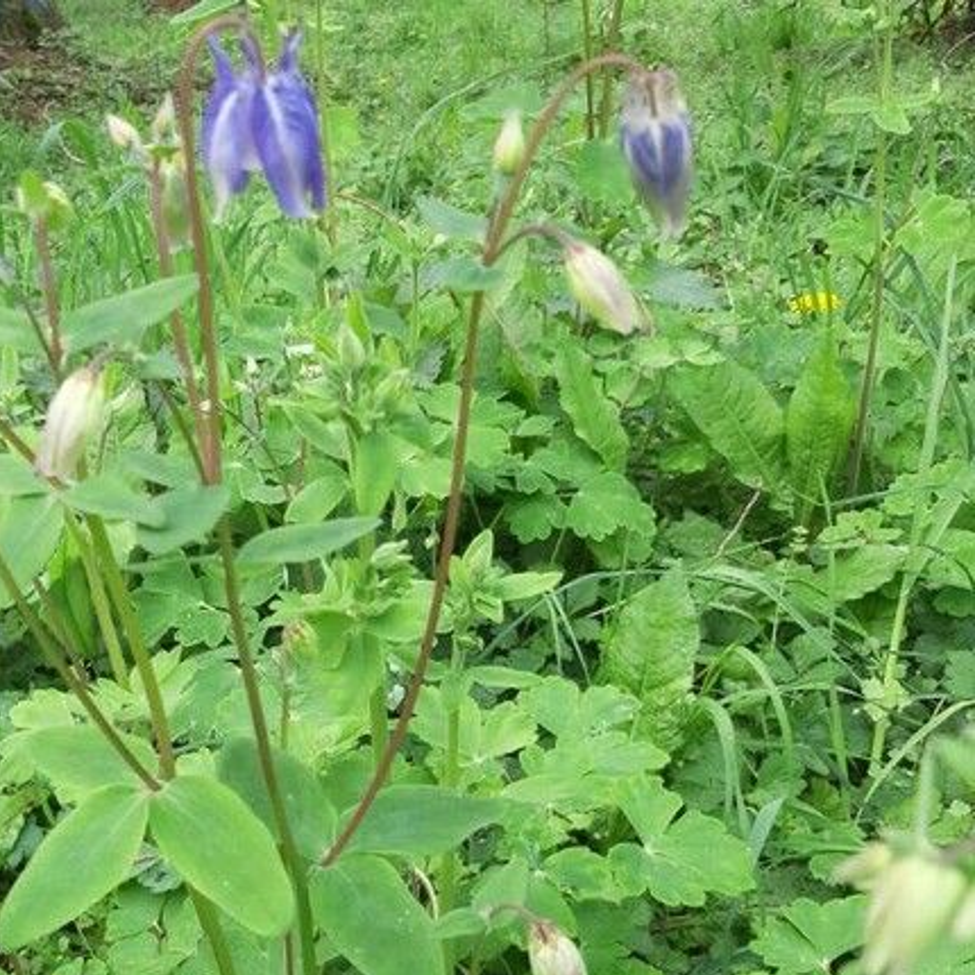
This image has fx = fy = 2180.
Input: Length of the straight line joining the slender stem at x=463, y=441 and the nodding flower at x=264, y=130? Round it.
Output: Approx. 4 inches.
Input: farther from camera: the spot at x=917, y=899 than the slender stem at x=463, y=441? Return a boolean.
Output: False
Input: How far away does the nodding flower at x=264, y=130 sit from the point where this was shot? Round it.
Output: Approx. 23 inches.
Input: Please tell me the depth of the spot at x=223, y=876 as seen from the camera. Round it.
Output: Approx. 23 inches.
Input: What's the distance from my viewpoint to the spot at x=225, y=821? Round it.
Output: Approx. 24 inches.
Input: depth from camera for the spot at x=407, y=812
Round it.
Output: Approx. 26 inches.
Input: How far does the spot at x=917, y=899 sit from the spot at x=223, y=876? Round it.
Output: Approx. 8 inches.
